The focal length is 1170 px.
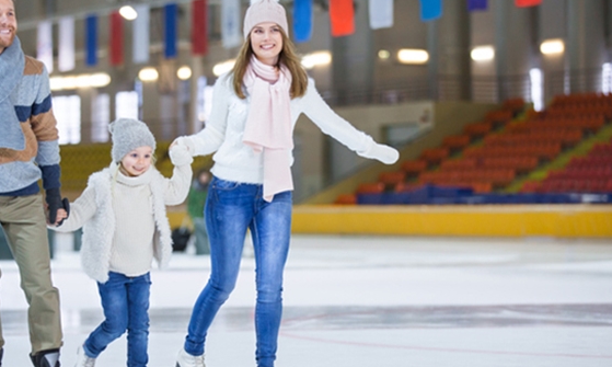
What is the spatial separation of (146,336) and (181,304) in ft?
14.1

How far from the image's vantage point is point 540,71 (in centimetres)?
3667

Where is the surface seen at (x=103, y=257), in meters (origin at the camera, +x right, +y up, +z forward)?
(-0.78, -0.29, 4.49)

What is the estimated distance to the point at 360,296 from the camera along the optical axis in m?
9.56

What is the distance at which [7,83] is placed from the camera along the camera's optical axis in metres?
4.32

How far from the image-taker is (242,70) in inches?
185

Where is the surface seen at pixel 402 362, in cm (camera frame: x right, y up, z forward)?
(47, -86, 568)

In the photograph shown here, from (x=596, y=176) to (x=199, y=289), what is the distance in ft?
52.8

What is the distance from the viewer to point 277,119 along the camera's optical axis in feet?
15.1

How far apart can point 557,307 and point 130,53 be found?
3364 centimetres

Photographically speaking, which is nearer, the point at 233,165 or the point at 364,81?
the point at 233,165

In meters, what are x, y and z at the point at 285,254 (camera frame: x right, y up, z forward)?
(-0.08, -0.28, 4.60)

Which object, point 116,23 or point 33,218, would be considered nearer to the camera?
point 33,218

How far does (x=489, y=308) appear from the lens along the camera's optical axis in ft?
27.7

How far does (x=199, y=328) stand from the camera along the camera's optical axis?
4.73 metres

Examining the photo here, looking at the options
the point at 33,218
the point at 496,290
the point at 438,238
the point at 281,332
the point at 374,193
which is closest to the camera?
the point at 33,218

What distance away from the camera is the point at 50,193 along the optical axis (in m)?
4.51

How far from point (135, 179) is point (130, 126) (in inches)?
8.6

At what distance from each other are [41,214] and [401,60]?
3217 centimetres

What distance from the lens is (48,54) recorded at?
98.1 ft

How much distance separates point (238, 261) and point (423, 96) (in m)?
30.9

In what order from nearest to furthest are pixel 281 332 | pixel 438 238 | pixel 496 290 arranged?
pixel 281 332, pixel 496 290, pixel 438 238

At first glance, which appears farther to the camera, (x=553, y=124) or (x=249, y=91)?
(x=553, y=124)
